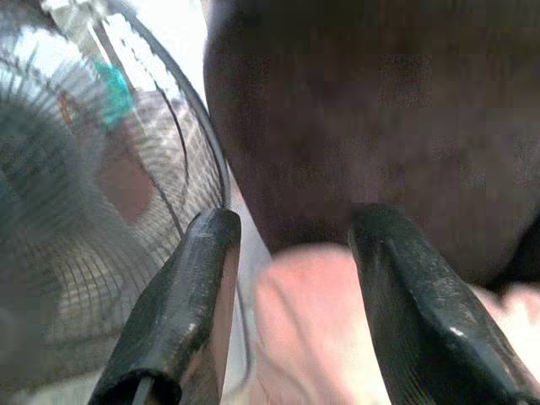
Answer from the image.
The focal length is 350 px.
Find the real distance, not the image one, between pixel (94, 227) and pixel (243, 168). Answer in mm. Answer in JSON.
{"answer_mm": 122}

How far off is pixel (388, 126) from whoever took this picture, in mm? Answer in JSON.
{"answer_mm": 176}

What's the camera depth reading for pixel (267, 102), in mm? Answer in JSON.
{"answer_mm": 161}

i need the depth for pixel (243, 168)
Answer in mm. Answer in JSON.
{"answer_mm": 214}

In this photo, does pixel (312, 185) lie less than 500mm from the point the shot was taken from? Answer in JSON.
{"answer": true}

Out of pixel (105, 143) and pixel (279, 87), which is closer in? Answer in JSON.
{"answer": "pixel (279, 87)"}

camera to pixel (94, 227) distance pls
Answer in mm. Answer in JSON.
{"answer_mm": 247}

